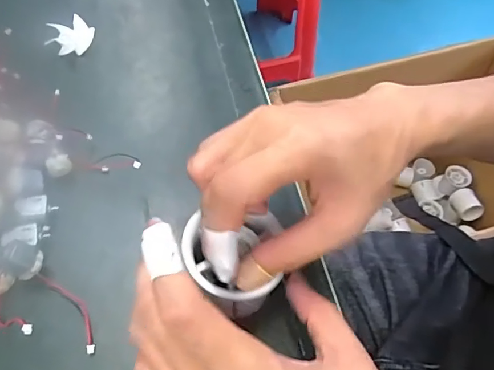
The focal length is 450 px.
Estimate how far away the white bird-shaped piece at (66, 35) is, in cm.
39.8
